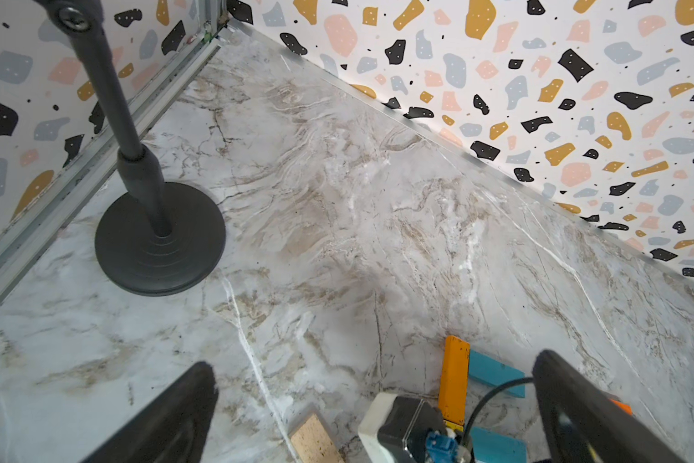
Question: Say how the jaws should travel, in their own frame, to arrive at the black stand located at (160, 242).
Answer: Left: 20.1 cm, down: 8.5 cm, forward: 19.3 cm.

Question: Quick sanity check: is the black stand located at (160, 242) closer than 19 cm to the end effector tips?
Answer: No.

